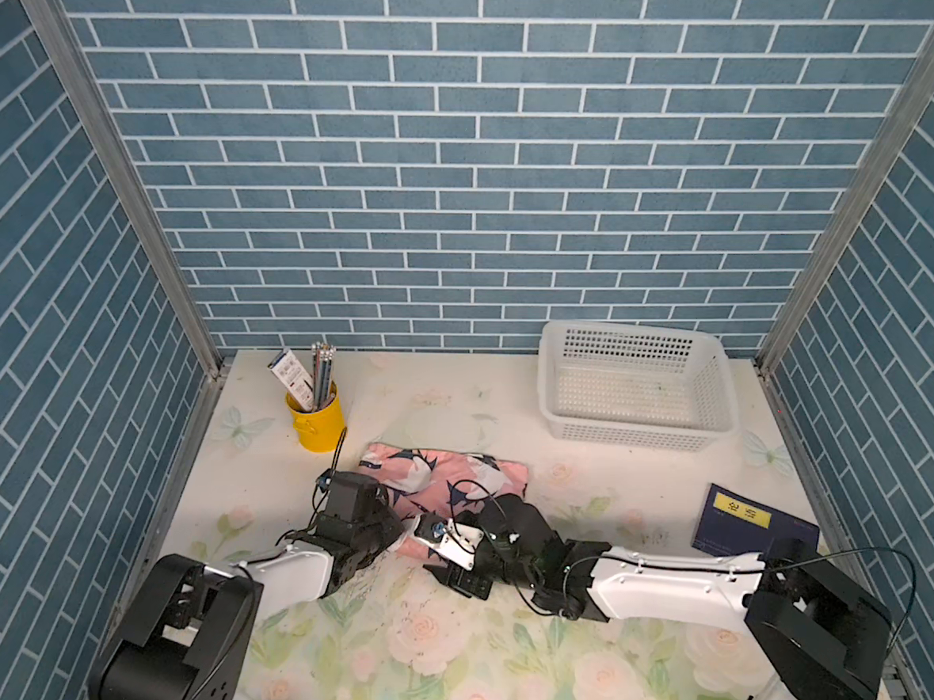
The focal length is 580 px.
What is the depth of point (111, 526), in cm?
92.5
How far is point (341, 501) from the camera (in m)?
0.739
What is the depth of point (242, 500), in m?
1.025
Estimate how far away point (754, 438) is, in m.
1.120
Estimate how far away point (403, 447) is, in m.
1.076
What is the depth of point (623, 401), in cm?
116.2
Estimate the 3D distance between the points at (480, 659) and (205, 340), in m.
0.833
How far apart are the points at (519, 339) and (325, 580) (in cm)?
71.6
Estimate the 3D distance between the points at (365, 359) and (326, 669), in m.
0.626
